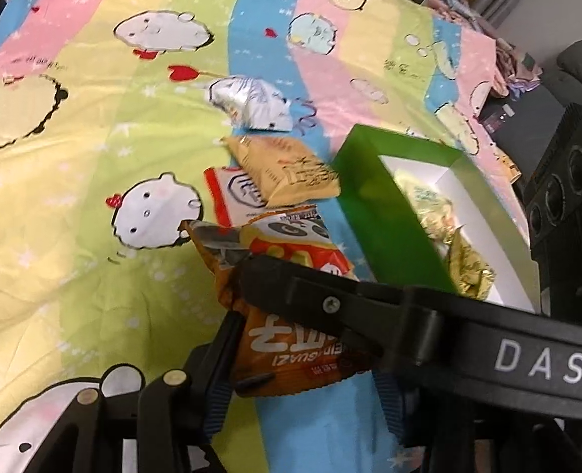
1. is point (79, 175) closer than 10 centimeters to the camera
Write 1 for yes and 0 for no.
0
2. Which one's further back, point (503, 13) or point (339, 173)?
Point (503, 13)
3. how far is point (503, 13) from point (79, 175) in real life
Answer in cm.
171.1 centimeters
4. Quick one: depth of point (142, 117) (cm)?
26.0 centimeters
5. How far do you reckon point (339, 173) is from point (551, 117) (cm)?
89.8 centimeters
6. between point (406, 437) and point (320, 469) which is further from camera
Point (320, 469)
